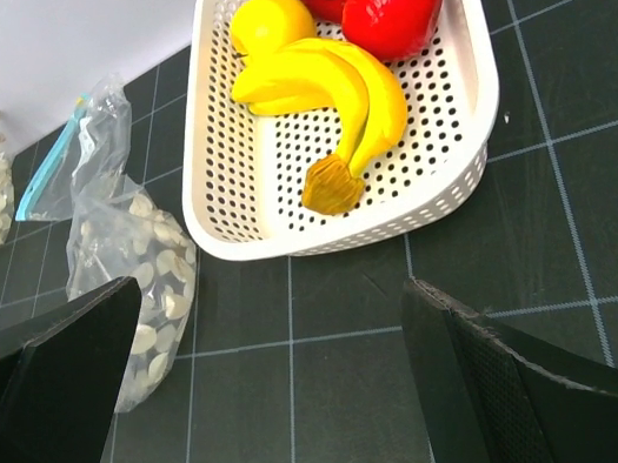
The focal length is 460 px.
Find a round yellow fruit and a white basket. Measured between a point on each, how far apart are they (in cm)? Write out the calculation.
Round yellow fruit: pixel (267, 22), depth ≈ 40.1 cm
White basket: pixel (246, 162), depth ≈ 43.1 cm
Gap across the image ≈ 12.0 cm
Depth gap = 43.1 - 40.1 = 3.0 cm
Distance = √(gap across the image² + depth gap²) = √(12.0² + 3.0²) = 12.4 cm
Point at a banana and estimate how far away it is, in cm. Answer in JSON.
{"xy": [288, 74], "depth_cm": 37.2}
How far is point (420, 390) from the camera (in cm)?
13.1
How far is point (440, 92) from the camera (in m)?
0.35
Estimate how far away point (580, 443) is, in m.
0.06
